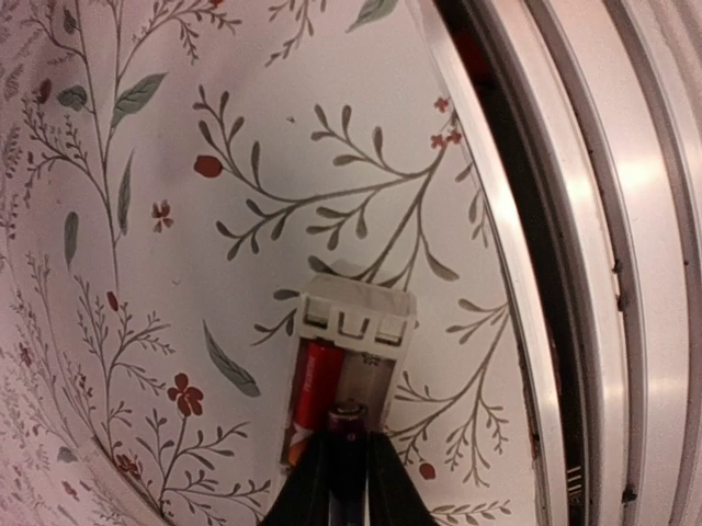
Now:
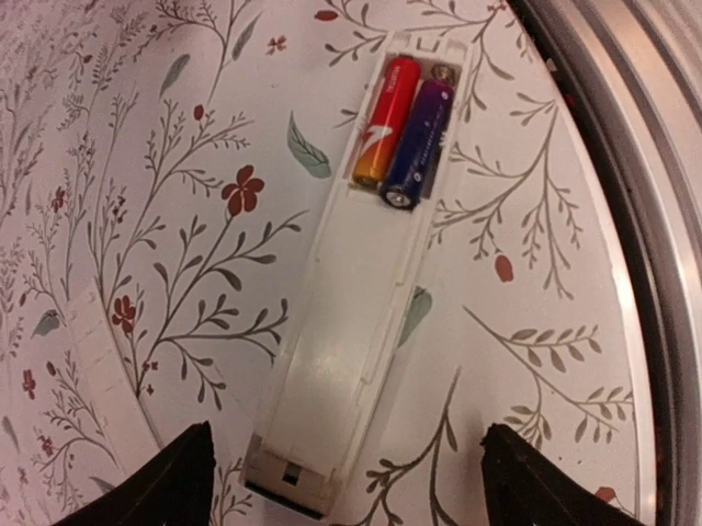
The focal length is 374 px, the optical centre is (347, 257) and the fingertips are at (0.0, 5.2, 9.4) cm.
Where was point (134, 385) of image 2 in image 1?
[157, 510]
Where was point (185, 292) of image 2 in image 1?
[171, 463]
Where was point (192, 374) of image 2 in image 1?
[198, 511]
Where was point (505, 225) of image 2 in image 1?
[430, 441]
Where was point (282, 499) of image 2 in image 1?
out of view
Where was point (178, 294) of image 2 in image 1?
[165, 463]
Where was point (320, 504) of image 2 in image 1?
out of view
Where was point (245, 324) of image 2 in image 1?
[226, 490]
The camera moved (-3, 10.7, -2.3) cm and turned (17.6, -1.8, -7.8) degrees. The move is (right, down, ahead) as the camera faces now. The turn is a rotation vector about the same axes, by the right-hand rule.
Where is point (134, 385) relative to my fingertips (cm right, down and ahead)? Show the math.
Same point in image 1: (157, 510)
Lens distortion: too large to triangulate
Depth: about 13.1 cm
Right of the camera: about -8.8 cm
Down from the camera: about 5.3 cm
Offset = (right, down, depth) - fingertips = (-8.8, 5.3, 13.1) - (0.0, 5.2, 9.4) = (-8.8, 0.1, 3.7) cm
Between the fingers? no
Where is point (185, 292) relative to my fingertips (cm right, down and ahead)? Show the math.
Same point in image 1: (171, 463)
Lens distortion: too large to triangulate
Depth: about 13.2 cm
Right of the camera: about -6.1 cm
Down from the camera: about 1.3 cm
Offset = (right, down, depth) - fingertips = (-6.1, 1.3, 13.2) - (0.0, 5.2, 9.4) = (-6.1, -3.9, 3.8) cm
Between the fingers? no
